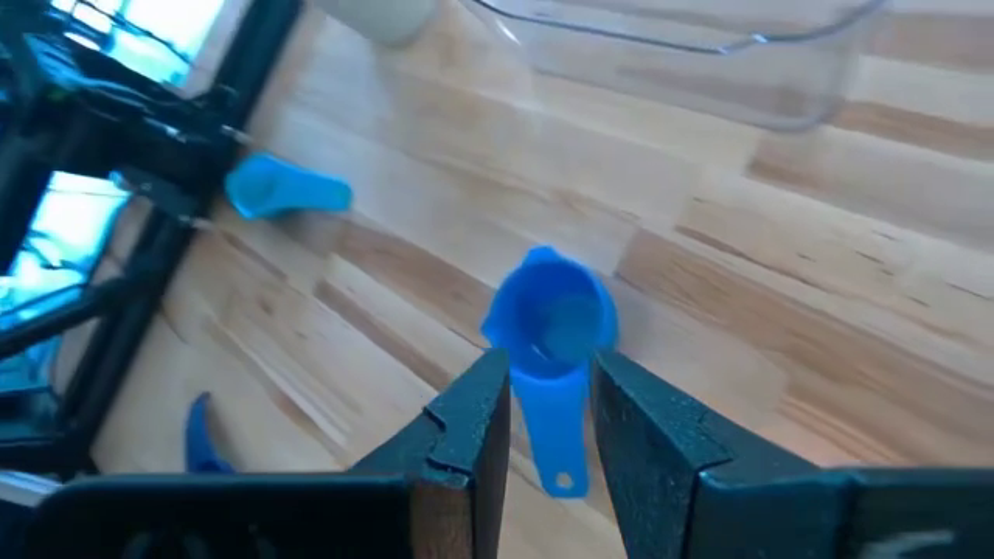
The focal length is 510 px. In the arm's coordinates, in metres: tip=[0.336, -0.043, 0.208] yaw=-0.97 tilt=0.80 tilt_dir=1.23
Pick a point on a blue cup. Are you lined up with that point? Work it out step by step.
Blue cup: pixel (550, 323)
Where the gripper would land if it went straight down: (719, 397)
Offset right in the picture ≈ -0.102 m
Offset up in the picture ≈ 0.051 m
Picture right, in the arm's axes = (cos(yaw), sin(yaw)) = (cos(-0.97), sin(-0.97)) = (0.565, -0.825)
Picture up, in the arm's axes = (-sin(yaw), cos(yaw)) = (0.825, 0.565)
Move = offset right · picture right + offset up · picture up = -0.102 · (0.565, -0.825) + 0.051 · (0.825, 0.565) = (-0.016, 0.113) m
Goal = tip + move = (0.336, -0.043) + (-0.016, 0.113) = (0.320, 0.070) m
Length of the move = √((-0.016)² + 0.113²) = 0.114 m
Lined up (within 0.02 m)? 0.114 ≥ 0.02, so no
